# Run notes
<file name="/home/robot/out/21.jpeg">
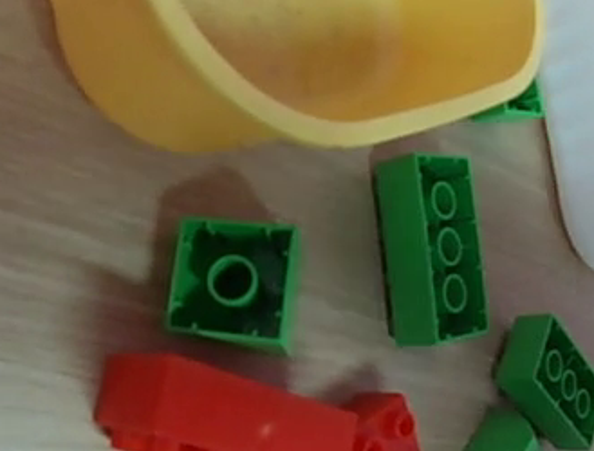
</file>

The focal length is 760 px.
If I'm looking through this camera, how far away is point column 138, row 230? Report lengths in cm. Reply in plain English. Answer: From where the picture was taken, point column 138, row 230 is about 20.4 cm away.
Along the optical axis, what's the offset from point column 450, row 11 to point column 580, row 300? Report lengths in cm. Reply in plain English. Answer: Relative to the camera, point column 580, row 300 is deeper than point column 450, row 11 by 10.1 cm.
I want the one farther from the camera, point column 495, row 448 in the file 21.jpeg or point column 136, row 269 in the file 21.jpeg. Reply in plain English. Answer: Depth comparison of point column 495, row 448 in the file 21.jpeg and point column 136, row 269 in the file 21.jpeg: the farther is point column 495, row 448 in the file 21.jpeg.
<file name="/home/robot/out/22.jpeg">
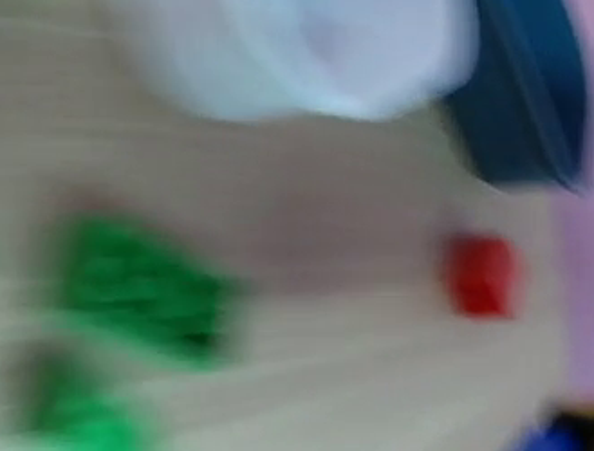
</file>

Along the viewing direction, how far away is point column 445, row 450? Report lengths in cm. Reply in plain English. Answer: Point column 445, row 450 appears at a camera distance of 41.2 cm.
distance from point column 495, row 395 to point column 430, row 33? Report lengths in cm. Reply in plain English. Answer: The Euclidean distance from point column 495, row 395 to point column 430, row 33 measures 25.3 cm.
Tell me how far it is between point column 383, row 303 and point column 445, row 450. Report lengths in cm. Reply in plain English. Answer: A straight line from point column 383, row 303 to point column 445, row 450 would be 10.4 cm long.
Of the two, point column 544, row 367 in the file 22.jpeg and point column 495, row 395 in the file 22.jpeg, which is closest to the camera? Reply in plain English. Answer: Depth-wise, of point column 544, row 367 in the file 22.jpeg and point column 495, row 395 in the file 22.jpeg, the nearer is point column 495, row 395 in the file 22.jpeg.
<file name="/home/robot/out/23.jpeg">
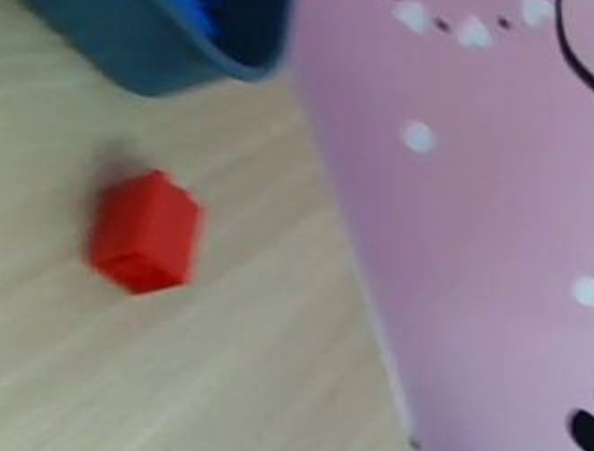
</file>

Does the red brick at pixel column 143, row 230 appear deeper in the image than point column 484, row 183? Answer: No
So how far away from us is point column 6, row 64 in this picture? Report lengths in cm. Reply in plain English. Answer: From the viewpoint of this photo, point column 6, row 64 is 29.0 cm away.
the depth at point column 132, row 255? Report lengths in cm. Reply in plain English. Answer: The z-distance from the camera to point column 132, row 255 is 29.8 cm.
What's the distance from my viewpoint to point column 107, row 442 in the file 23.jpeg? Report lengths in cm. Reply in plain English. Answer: The camera sees point column 107, row 442 in the file 23.jpeg at a depth of 29.3 cm.
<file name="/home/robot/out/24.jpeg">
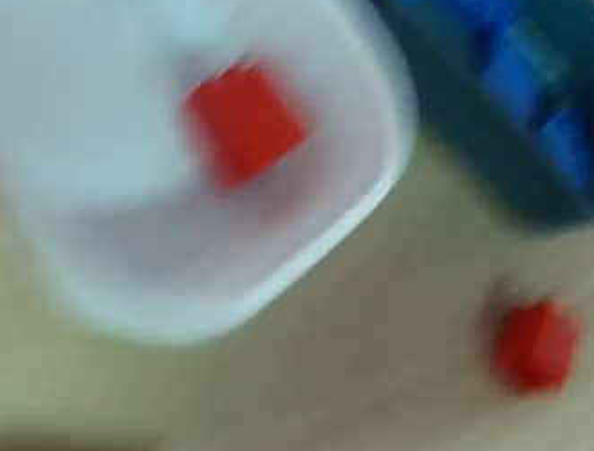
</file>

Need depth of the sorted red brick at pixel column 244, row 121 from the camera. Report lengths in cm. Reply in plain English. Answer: Looking through the camera, the sorted red brick at pixel column 244, row 121 is about 30.3 cm away.
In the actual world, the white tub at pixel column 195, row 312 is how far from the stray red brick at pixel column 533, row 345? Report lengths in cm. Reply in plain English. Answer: Going straight from the white tub at pixel column 195, row 312 to the stray red brick at pixel column 533, row 345 covers 21.2 cm.
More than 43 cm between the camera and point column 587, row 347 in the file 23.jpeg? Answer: Yes
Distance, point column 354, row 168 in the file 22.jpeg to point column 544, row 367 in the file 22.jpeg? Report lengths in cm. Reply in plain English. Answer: The distance from point column 354, row 168 in the file 22.jpeg to point column 544, row 367 in the file 22.jpeg is 28.6 cm.
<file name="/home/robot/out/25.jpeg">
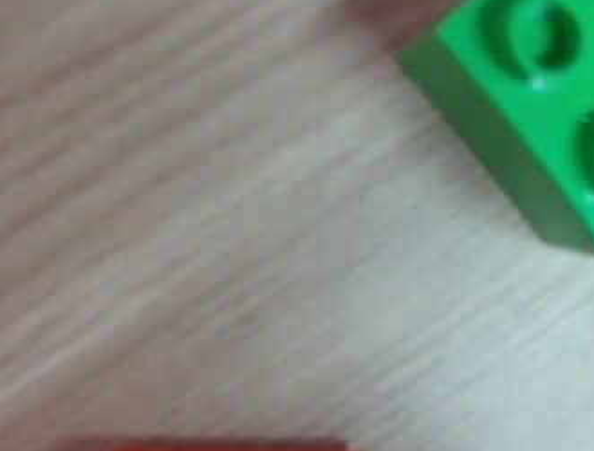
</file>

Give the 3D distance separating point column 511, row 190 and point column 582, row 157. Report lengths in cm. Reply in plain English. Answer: Measured in 3D, the distance from point column 511, row 190 to point column 582, row 157 is 1.7 cm.
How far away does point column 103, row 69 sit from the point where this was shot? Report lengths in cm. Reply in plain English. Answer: Point column 103, row 69 has a depth from the camera of 8.9 cm.
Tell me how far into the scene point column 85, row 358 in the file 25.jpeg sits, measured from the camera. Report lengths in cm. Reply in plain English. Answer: Seen from the camera, point column 85, row 358 in the file 25.jpeg lies at a depth of 9.1 cm.
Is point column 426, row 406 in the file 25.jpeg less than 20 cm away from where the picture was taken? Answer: Yes
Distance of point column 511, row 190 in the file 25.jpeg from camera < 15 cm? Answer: Yes
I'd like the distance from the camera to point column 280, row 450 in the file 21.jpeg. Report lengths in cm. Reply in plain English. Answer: Point column 280, row 450 in the file 21.jpeg sits 18.7 cm from the camera.
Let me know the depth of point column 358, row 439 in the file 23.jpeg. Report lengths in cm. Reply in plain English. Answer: Point column 358, row 439 in the file 23.jpeg appears at a camera distance of 47.2 cm.
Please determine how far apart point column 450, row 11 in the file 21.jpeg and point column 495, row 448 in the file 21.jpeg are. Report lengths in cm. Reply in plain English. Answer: The straight-line distance between point column 450, row 11 in the file 21.jpeg and point column 495, row 448 in the file 21.jpeg is 16.3 cm.
